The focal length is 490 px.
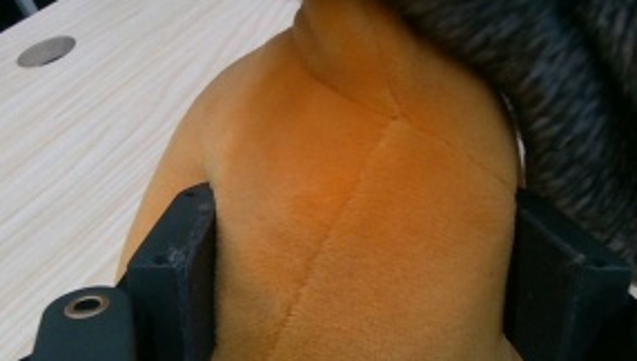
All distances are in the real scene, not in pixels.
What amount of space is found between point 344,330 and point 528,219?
0.120 feet

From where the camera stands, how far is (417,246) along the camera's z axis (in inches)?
3.05

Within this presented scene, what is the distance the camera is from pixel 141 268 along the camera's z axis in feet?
0.222

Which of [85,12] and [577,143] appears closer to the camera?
[577,143]

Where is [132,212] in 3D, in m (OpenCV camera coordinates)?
(-0.098, 0.017, 0.253)

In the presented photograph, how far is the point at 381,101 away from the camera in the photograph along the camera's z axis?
0.263 ft

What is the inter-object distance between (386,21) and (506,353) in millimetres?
64

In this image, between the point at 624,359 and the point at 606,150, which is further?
the point at 606,150

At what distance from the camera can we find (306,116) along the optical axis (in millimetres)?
85

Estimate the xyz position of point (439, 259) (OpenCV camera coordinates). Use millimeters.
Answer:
(19, 13, 78)

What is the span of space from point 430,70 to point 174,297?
0.178 feet

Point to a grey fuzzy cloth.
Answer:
(620, 83)

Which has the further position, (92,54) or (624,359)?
(92,54)

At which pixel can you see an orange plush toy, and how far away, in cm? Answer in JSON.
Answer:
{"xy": [341, 250], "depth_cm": 7.6}

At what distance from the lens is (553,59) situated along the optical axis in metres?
0.097

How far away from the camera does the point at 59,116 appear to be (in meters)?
0.329

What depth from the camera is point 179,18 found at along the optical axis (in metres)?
0.410

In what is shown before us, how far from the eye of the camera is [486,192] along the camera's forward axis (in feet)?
0.268
